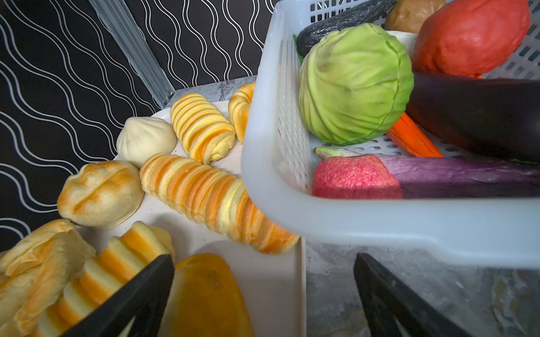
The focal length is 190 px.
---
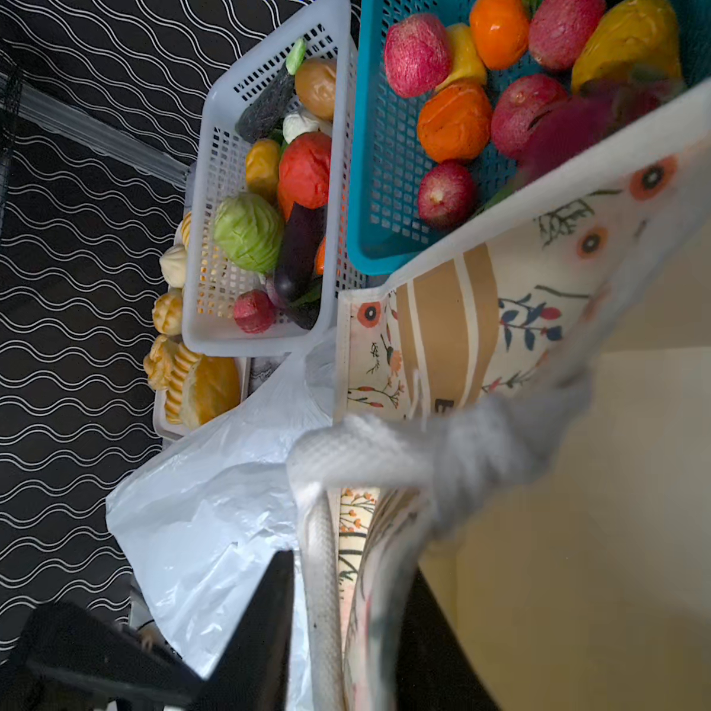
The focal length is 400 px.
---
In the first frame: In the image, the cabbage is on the right.
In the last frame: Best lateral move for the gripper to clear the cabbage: right.
